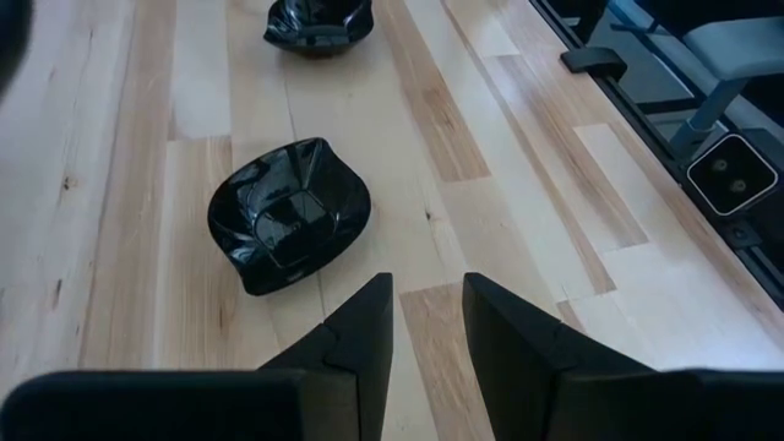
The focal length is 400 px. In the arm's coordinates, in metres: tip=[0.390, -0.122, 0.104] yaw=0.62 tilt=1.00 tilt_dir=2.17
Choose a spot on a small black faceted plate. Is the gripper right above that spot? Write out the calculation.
Small black faceted plate: pixel (289, 206)
Spot straight below the gripper: (408, 397)
Error right in the image ~ -0.068 m
Error up in the image ~ 0.097 m
Image right, in the arm's axes = (cos(yaw), sin(yaw)) = (cos(0.62), sin(0.62)) = (0.814, 0.581)
Image up, in the arm's axes = (-sin(yaw), cos(yaw)) = (-0.581, 0.814)
Move = error right * image right + error up * image up = -0.068 * (0.814, 0.581) + 0.097 * (-0.581, 0.814) = (-0.112, 0.039) m
Goal = tip + move = (0.390, -0.122) + (-0.112, 0.039) = (0.278, -0.083) m
Distance to move = sqrt((-0.112)**2 + 0.039**2) = 0.119 m
Lined up (within 0.02 m)? 0.119 >= 0.02, so no
